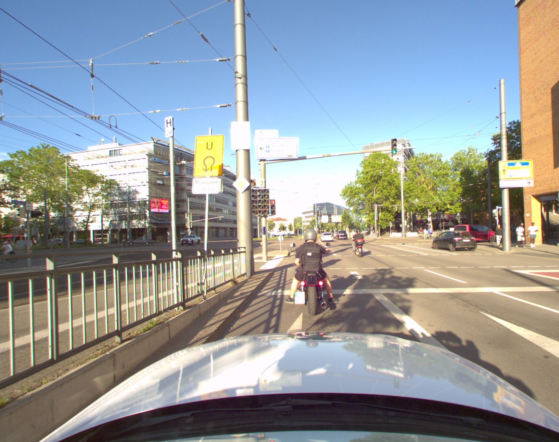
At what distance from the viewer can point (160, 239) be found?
7649 cm

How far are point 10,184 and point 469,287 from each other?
62.9 metres

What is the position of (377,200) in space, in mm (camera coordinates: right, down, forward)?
(23504, -4762, 61190)

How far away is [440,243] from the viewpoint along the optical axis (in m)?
19.8

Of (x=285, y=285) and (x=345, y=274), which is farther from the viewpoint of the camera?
(x=345, y=274)

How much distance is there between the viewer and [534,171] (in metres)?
16.0

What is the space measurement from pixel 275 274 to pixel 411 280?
4.56 meters

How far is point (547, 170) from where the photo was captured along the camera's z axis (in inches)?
697

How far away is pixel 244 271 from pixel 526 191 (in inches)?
942

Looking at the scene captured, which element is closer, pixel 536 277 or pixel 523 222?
pixel 536 277

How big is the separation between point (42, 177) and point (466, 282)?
7069 cm

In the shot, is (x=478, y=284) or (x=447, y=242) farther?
(x=447, y=242)

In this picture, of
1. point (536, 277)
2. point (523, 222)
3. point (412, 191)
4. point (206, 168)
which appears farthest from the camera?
point (412, 191)

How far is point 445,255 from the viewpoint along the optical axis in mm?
15499

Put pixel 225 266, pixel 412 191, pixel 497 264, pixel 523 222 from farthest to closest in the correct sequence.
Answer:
pixel 412 191, pixel 523 222, pixel 497 264, pixel 225 266

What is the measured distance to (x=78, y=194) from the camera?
54.5 metres

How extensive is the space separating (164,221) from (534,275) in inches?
2904

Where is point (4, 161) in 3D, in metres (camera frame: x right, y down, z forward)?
(-51.09, -10.85, 56.09)

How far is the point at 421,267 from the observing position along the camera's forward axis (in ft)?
34.1

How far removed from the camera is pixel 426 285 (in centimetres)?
702

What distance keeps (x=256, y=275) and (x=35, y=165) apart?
214ft

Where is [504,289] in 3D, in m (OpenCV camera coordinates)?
(5.68, 1.71, 6.10)

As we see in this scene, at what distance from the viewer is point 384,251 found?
1926 centimetres
